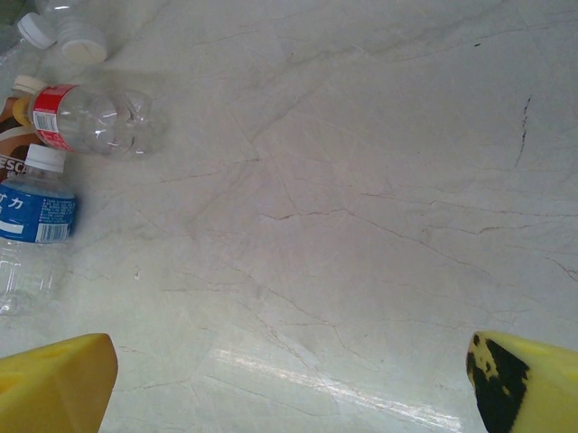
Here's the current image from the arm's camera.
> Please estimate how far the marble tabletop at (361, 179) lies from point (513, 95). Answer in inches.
4.3
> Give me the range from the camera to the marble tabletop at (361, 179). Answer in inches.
10.1
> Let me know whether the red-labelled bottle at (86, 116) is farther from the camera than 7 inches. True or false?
true
